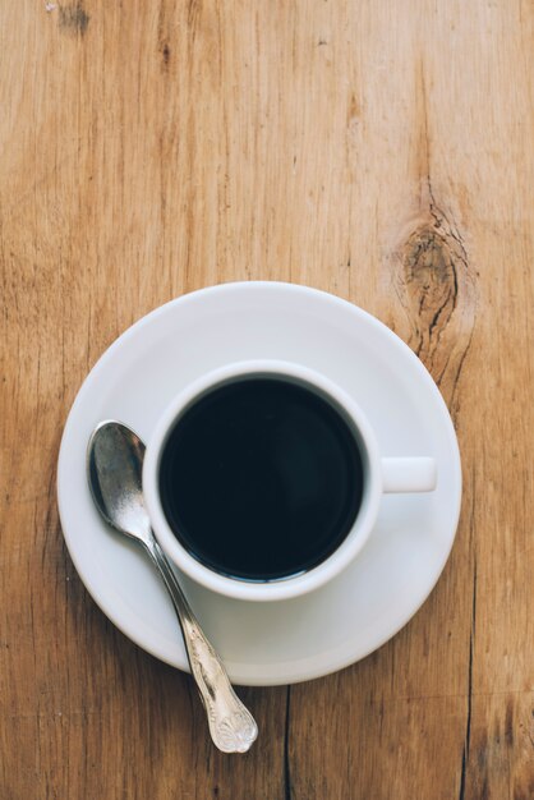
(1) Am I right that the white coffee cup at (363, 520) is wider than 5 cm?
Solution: Yes.
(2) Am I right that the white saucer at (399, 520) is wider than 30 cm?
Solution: No.
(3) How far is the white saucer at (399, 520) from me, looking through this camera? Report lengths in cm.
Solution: About 45.2 cm.
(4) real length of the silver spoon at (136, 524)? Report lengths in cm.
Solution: About 13.4 cm.
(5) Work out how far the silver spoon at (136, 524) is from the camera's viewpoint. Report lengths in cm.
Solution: About 45.3 cm.
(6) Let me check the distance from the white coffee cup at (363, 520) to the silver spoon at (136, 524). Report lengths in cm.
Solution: About 9.0 cm.
